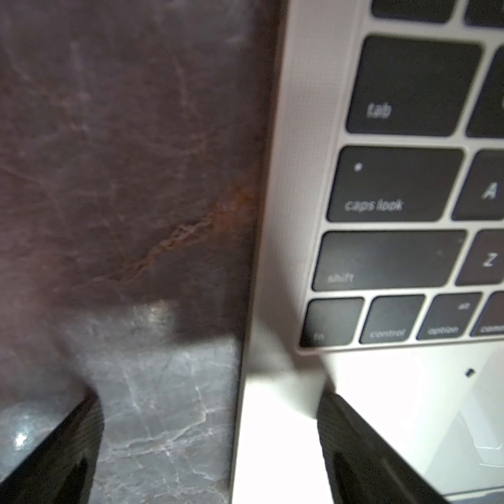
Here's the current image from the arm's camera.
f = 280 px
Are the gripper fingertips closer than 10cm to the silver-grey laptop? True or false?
True
